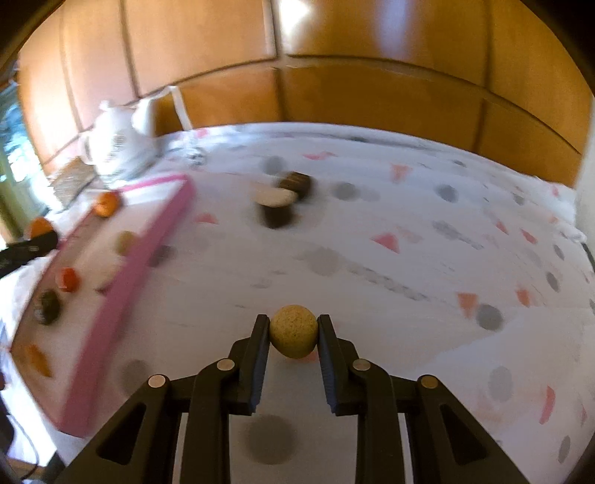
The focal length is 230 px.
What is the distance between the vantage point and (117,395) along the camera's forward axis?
0.108m

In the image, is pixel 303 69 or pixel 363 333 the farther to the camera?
pixel 303 69

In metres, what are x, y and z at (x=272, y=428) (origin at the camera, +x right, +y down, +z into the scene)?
(-0.011, 0.096, 0.104)

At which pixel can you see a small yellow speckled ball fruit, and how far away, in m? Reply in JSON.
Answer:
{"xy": [294, 330], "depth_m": 0.106}

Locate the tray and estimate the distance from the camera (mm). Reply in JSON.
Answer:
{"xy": [130, 283], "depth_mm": 161}

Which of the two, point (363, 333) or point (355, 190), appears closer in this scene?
point (363, 333)

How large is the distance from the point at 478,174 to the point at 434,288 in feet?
0.955

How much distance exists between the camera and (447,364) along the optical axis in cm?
11.8

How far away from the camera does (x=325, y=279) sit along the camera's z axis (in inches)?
6.96

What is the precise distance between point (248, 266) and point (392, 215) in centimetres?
15.9

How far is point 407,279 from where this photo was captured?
17.1 cm

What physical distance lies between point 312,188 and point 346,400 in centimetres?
23.9

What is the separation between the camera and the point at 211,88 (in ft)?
1.158

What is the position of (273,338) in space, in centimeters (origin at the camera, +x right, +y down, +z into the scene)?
(-0.9, 3.9, 10.9)

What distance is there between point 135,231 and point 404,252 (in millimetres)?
299

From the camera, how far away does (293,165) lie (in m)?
0.277

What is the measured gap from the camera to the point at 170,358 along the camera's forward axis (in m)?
0.133

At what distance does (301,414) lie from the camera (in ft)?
0.360

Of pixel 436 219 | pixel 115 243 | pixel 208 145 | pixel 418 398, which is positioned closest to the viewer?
pixel 418 398
